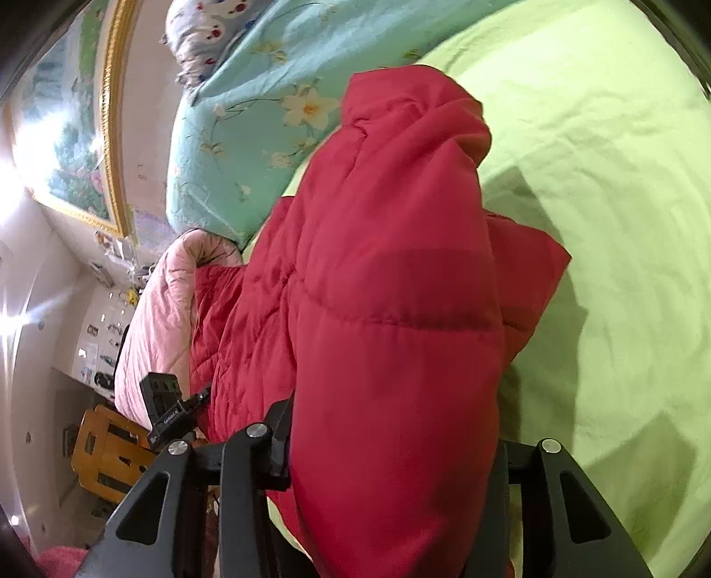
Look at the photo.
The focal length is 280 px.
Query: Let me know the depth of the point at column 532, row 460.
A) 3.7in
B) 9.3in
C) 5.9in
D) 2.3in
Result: D
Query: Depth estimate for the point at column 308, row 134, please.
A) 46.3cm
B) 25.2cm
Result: A
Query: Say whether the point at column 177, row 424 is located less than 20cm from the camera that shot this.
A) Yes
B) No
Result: B
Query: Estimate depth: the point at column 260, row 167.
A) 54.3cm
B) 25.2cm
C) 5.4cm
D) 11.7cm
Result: A
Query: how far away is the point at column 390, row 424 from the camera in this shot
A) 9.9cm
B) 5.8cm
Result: B
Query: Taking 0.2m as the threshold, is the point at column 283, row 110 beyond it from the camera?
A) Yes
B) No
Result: A
